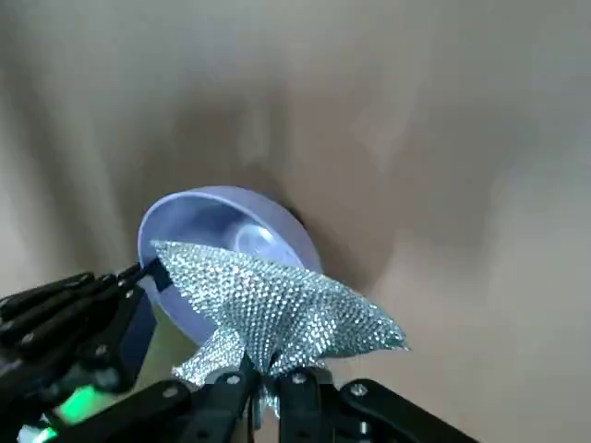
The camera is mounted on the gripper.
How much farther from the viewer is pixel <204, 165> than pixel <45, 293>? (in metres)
0.050 m
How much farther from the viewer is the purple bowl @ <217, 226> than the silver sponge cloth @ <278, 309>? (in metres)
0.144 m
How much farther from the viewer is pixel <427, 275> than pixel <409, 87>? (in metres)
0.045 m
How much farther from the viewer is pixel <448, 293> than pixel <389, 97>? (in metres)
0.039 m
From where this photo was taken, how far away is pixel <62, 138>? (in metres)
0.314 m
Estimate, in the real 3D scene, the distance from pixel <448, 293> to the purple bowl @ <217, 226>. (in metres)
0.165 m
